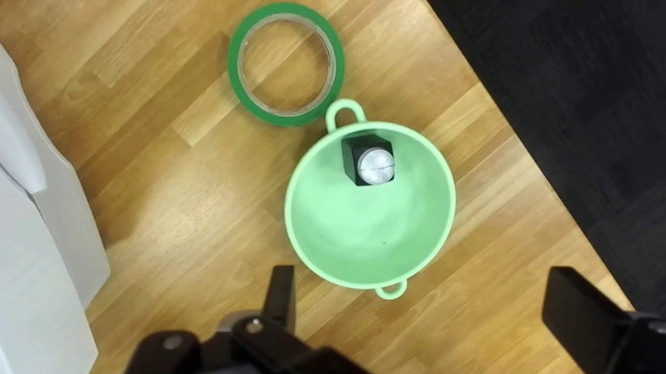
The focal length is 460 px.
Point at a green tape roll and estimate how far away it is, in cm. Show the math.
Location: (263, 110)
Opposite edges: (227, 64), (344, 64)
Span in pixels = 344 - 227 = 117 px
Real span ~ 9.8 cm
Depth = focal length * real span / span in pixels = 460 * 9.8 / 117 = 38.5 cm
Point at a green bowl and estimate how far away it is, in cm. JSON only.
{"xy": [366, 231], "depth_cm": 47.3}
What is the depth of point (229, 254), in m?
0.46
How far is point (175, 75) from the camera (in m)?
0.40
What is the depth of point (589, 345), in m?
0.13
